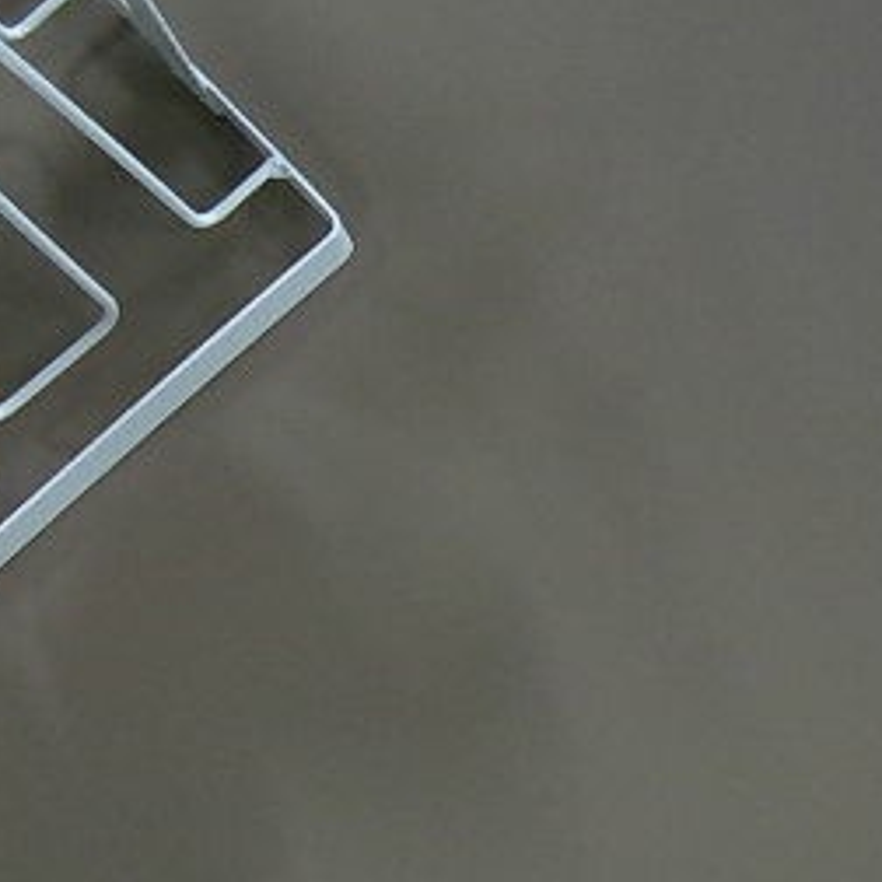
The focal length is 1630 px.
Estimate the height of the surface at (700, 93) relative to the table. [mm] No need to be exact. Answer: 0
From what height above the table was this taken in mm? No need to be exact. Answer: 391
